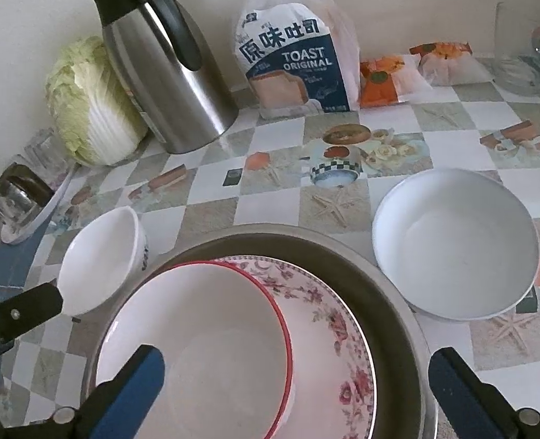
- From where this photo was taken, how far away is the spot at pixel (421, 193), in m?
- Roughly 0.211 metres
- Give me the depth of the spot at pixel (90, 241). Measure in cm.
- Roughly 30.4 centimetres
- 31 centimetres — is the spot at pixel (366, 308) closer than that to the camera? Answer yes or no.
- Yes
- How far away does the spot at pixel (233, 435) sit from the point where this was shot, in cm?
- Roughly 16.4 centimetres
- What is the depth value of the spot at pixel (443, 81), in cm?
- Roughly 34.4 centimetres
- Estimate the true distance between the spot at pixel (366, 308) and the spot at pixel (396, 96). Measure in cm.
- Roughly 27.7 centimetres
